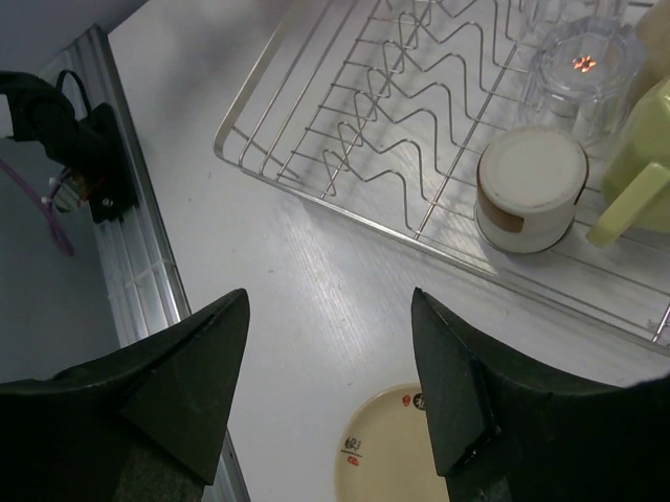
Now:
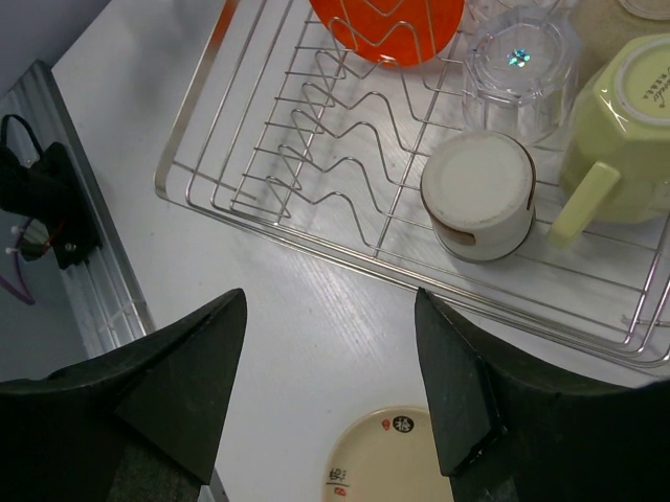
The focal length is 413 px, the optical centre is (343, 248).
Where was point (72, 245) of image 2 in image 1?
[110, 201]
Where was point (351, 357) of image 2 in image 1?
[378, 333]
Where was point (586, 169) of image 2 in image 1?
[638, 171]
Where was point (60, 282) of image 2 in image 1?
[92, 236]
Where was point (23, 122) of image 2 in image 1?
[77, 80]
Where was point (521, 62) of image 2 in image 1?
[585, 67]
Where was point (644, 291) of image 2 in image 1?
out of view
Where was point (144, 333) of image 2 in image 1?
[172, 292]
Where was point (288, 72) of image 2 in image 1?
[347, 62]
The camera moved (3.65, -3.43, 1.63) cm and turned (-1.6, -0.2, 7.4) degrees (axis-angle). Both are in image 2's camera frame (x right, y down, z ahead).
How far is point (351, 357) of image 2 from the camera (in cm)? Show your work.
In image 1: (378, 333)
Lens distortion: small
With the camera's turn undone = (378, 333) rotated by (1.6, 0.2, -7.4) degrees = (389, 316)
Parallax in y = 316 - 357 = -41 px
Pixels from centre = 316 - 248 = 68 px
Depth = (focal length * move down - pixels from centre * move ahead) / parallax = (413 * (-3.43) - 68 * 1.63) / (-41) = (-1416.59 - 110.84) / (-41) = -1527.43 / (-41) = 37.3 cm
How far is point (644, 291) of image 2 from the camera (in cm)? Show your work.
In image 1: out of view, so can't triangulate
Depth ≈ 29.3 cm
